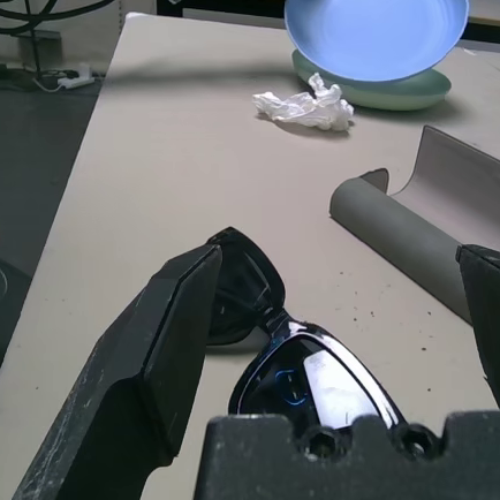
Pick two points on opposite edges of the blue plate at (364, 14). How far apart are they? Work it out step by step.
Physical span ≈ 18.6 cm
Edges: (286, 14), (467, 14)
Span in the image = 467 - 286 = 181 px
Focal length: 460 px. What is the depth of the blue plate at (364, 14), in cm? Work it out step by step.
Distance from the camera = focal length · physical span / span in the image = 460 · 18.6 / 181 = 47.3 cm
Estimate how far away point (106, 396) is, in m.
0.07
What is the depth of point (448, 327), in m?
0.23
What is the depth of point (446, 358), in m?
0.21
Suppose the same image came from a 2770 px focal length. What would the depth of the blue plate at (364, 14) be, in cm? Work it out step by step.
Distance from the camera = focal length · physical span / span in the image = 2770 · 18.6 / 181 = 284.7 cm
